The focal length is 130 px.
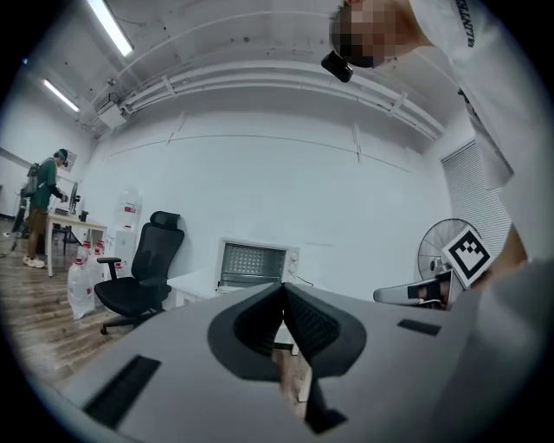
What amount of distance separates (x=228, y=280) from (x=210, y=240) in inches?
25.02

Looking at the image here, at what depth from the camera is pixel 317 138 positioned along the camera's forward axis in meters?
1.31

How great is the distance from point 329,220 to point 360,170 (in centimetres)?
70.3

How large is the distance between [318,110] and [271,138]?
2.805ft

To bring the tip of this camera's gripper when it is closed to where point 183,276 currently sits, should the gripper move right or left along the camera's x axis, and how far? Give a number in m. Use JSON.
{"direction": "left", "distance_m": 0.549}

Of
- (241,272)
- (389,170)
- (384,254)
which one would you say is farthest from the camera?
(389,170)

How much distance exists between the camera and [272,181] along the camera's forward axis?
1.21 meters

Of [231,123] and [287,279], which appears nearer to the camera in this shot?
[287,279]

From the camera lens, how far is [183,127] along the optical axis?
137.8 cm

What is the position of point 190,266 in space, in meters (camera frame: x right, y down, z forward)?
(-0.856, 0.453, 1.069)

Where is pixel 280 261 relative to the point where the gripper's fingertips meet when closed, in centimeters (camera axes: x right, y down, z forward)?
(0.1, 18.5, 59.5)

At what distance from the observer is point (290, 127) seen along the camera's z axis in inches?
52.77

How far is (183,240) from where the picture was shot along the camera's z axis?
1.11m

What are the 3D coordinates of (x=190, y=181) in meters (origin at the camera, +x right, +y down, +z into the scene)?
(-0.964, -0.410, 1.220)

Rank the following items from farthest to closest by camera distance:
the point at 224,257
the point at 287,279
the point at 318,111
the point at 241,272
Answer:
the point at 318,111 > the point at 241,272 > the point at 287,279 > the point at 224,257

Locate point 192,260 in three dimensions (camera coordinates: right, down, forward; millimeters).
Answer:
(-826, 392, 1079)

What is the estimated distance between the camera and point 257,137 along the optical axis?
1.31 metres

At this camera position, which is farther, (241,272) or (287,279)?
(241,272)

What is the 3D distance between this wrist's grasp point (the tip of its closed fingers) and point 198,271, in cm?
88.3

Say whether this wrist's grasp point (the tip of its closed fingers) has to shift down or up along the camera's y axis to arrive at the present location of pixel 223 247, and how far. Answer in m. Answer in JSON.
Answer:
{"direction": "down", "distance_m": 0.075}

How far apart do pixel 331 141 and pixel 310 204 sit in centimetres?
82.9

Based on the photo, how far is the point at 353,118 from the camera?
139.7 centimetres

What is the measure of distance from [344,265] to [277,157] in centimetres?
123.6

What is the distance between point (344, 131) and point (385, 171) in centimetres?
70.5

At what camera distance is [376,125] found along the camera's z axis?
1387 millimetres

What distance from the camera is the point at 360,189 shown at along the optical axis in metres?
1.21

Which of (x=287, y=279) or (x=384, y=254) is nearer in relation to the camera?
(x=287, y=279)
